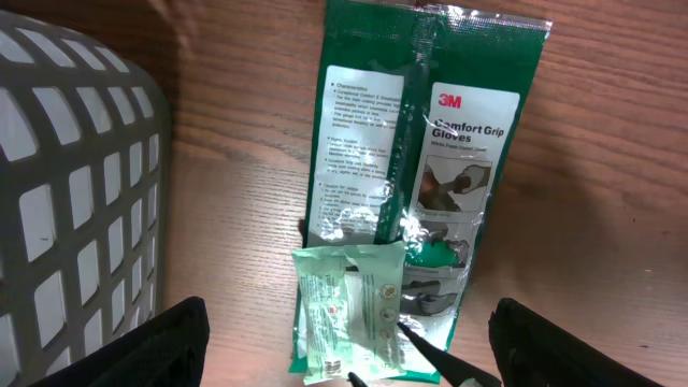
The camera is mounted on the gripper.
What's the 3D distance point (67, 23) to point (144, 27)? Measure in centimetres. Approximately 4.9 centimetres.
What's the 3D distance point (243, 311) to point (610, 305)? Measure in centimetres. Approximately 32.0 centimetres.
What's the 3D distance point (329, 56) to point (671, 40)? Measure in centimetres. Approximately 22.4 centimetres.
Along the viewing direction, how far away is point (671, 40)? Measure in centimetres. It's roughly 22.7 centimetres from the lens.
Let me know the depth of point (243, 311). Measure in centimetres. It's 30.2 centimetres away.
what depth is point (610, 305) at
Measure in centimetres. 30.3 centimetres, roughly.
